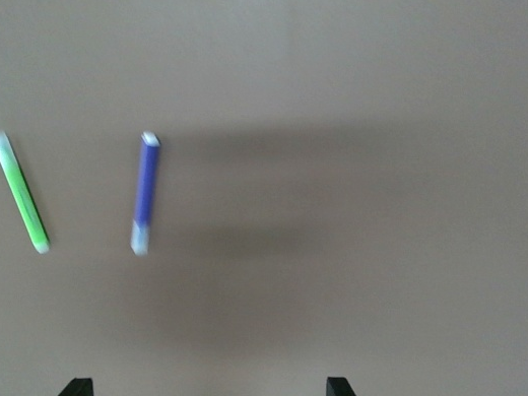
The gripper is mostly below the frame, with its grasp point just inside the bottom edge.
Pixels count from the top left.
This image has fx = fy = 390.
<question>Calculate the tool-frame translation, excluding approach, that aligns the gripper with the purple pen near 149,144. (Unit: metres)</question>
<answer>0.076 to the left / 0.135 up</answer>
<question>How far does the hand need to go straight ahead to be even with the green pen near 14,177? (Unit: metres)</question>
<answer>0.261</answer>
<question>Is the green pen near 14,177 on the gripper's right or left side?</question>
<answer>left</answer>
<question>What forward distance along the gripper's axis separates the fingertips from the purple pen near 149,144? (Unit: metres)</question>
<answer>0.242</answer>
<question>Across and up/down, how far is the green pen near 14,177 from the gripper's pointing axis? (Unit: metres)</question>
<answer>0.225 to the left / 0.104 up</answer>
